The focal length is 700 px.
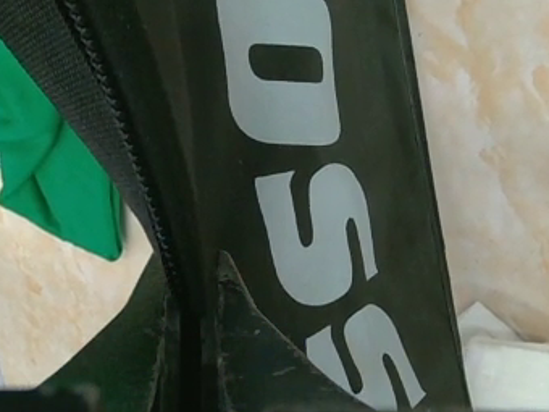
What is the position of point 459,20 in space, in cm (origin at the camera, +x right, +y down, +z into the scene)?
(6.8, -6.9, 26.7)

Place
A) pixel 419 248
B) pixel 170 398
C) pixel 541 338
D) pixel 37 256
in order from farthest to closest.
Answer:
pixel 37 256
pixel 541 338
pixel 419 248
pixel 170 398

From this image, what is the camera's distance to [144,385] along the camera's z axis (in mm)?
79

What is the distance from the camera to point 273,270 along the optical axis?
0.565ft

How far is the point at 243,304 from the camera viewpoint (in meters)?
0.112

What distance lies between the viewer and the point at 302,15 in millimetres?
201

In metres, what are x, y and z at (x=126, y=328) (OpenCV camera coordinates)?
(-0.021, 0.018, 0.099)

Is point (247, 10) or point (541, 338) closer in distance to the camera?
point (247, 10)

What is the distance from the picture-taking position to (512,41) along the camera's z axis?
0.260 metres

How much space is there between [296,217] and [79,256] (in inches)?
12.49

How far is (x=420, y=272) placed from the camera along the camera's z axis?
0.269 meters

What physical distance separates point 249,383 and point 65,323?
466mm

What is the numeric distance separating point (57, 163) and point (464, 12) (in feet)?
0.821

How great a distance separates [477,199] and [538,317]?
0.054 meters

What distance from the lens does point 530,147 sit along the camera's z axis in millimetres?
272

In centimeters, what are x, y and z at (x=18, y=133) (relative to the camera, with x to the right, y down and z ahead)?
(-15.3, -4.3, 40.0)

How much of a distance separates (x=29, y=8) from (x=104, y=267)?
1.272ft

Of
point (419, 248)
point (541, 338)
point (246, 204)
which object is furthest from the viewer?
point (541, 338)

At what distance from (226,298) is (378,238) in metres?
0.125

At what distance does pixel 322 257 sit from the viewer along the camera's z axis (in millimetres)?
196

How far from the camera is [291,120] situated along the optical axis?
18.9cm

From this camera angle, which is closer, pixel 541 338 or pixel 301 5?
pixel 301 5
